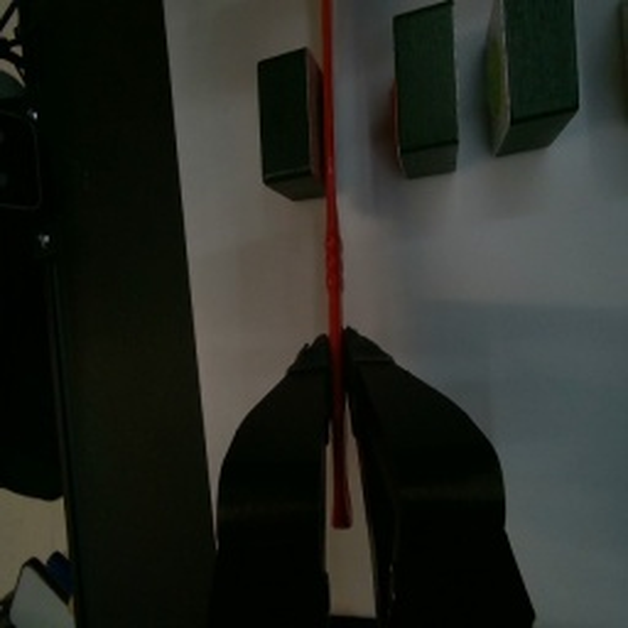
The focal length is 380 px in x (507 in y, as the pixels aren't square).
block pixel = (293, 118)
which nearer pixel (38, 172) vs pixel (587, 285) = pixel (587, 285)
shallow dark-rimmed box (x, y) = not found
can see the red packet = false
